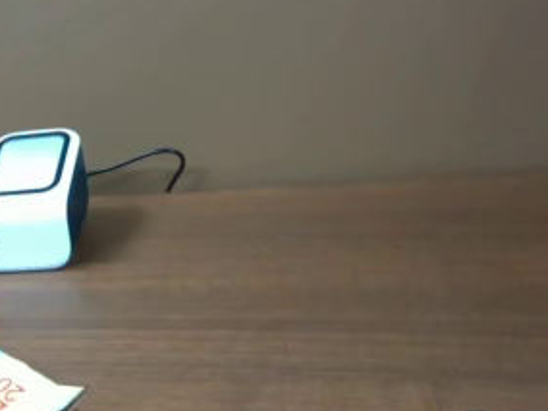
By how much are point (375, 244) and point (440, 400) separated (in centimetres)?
17.4

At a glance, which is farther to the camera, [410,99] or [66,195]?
[410,99]

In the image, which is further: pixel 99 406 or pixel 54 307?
pixel 54 307

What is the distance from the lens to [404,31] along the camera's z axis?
0.59 meters

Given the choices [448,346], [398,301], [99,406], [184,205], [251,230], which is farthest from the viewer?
[184,205]

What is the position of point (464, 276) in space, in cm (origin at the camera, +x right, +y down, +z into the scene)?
(12.9, 5.0, 46.9)

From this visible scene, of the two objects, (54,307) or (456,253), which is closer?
(54,307)

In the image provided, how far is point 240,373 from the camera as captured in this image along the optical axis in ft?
1.25

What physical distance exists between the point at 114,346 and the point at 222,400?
0.09m

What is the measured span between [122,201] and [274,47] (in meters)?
0.21

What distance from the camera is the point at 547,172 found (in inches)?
24.44

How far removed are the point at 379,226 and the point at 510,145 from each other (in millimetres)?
179

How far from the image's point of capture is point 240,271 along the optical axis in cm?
48.9

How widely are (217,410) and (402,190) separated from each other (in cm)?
31.7

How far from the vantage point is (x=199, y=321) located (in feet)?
1.42

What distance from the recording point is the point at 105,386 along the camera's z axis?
37.2 cm

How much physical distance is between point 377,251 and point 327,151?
16.0 cm

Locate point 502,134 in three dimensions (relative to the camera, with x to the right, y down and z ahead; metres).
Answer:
(0.207, -0.066, 0.633)

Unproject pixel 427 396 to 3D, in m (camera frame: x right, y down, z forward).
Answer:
(0.082, 0.105, 0.364)

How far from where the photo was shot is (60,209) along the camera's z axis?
48.6 centimetres

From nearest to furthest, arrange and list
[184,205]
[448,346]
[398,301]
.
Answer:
[448,346] → [398,301] → [184,205]

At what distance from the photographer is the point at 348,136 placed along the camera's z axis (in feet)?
2.07

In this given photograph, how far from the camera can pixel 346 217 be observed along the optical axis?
562 mm
